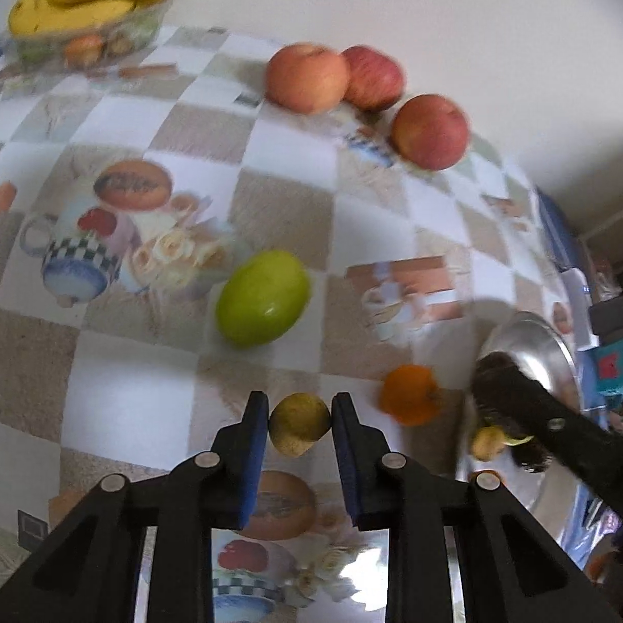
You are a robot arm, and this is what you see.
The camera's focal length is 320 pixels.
- Would a 0.05 m slot accommodate the small yellow fruit @ (x=298, y=423) widthwise?
(A) No (B) Yes
- B
- Looking at this photo, what's the depth of the small yellow fruit @ (x=298, y=423)?
(A) 0.11 m (B) 0.05 m
- A
